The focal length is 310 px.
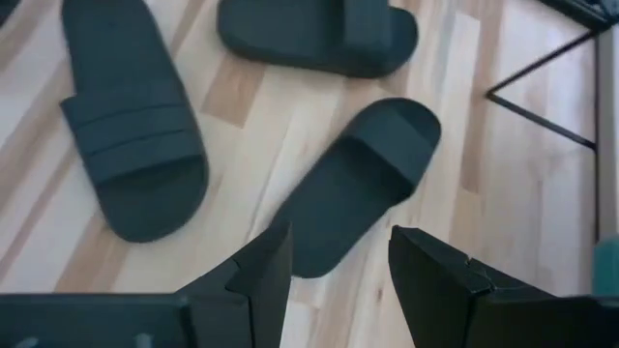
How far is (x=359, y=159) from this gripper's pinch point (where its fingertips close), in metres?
0.199

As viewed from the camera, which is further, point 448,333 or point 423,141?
point 423,141

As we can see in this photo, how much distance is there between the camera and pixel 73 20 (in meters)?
0.270

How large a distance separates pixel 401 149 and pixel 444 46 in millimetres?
227

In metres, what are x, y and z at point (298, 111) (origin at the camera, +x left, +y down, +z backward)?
(0.014, -0.070, -0.348)

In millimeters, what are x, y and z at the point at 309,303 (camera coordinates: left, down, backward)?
(2, 124, -301)

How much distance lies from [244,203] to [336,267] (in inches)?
4.41

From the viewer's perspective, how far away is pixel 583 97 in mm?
493

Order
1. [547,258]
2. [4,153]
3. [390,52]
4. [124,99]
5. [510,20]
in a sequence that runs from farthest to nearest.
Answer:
[510,20] → [547,258] → [390,52] → [4,153] → [124,99]

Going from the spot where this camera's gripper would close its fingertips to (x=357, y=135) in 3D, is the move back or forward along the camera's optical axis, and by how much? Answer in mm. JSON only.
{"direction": "forward", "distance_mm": 182}

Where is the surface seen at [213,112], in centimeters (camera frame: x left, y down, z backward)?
(10.0, -6.3, -32.0)

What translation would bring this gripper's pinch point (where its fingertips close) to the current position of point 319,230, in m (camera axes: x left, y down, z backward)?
(0.002, 0.033, -0.181)

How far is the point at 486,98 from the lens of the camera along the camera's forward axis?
433mm

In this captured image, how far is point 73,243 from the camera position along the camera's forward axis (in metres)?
0.260

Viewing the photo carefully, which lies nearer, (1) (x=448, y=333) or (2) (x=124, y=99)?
(1) (x=448, y=333)

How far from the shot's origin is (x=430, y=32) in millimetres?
434

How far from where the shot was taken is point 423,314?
3.11 inches

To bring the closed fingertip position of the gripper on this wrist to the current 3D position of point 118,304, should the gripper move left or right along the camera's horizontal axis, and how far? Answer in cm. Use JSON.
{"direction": "left", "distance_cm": 3.2}

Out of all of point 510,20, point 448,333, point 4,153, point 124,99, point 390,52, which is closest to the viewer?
point 448,333

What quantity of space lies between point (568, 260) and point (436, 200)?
20.6cm

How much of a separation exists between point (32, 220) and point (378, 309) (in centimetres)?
32.1

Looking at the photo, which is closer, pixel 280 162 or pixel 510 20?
pixel 280 162

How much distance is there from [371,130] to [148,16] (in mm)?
235

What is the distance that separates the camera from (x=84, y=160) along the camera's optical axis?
0.768 ft

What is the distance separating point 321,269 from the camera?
0.282m

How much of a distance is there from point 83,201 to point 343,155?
0.773ft

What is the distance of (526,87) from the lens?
1.514ft
